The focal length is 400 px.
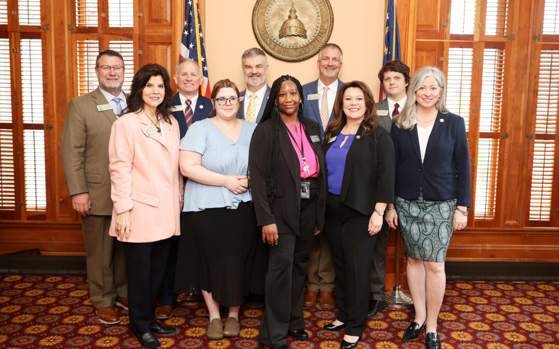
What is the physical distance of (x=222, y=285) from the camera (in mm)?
2691

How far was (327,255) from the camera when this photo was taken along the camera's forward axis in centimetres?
343

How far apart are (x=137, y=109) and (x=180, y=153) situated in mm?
397

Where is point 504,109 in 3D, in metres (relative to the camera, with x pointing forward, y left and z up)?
(4.14, -2.35, 0.68)

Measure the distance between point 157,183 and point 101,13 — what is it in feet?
8.19

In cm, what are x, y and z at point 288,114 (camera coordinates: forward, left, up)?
(258, -6, 39)

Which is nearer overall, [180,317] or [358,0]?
[180,317]

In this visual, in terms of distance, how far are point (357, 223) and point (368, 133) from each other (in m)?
0.58

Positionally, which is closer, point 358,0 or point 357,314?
point 357,314

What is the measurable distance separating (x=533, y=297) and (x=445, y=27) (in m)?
2.71

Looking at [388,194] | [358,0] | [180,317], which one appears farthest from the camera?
[358,0]

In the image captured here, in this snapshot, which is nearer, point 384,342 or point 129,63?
point 384,342

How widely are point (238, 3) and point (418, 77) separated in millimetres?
2274

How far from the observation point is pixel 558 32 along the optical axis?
4.10m

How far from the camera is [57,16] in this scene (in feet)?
13.3

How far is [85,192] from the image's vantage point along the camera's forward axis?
9.78 ft

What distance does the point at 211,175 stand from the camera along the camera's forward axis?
2566 millimetres

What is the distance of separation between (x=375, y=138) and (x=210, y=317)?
167 cm

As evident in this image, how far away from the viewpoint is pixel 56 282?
3.75 m

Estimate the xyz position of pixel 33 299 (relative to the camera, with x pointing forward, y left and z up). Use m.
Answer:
(3.34, 2.07, -1.05)

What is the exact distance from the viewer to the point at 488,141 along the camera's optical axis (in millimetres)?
4191

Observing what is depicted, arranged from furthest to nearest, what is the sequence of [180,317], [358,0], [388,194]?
[358,0], [180,317], [388,194]

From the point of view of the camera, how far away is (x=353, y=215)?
8.46 feet
